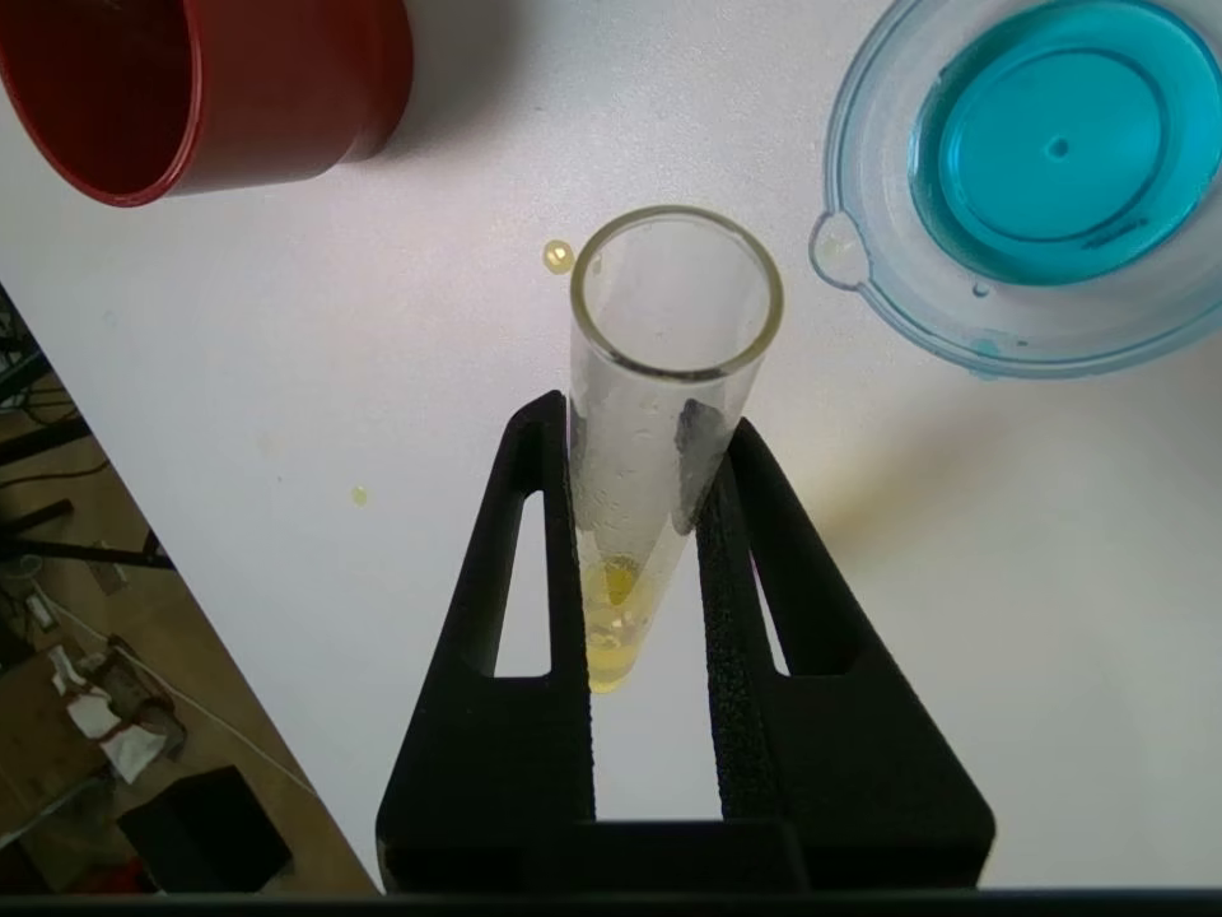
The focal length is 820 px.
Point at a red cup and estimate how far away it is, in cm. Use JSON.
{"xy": [199, 122], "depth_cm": 19.6}
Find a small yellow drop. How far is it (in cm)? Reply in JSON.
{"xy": [555, 252], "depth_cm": 26.5}
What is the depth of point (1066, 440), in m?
0.212
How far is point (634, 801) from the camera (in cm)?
33.0
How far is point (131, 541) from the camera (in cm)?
192.1
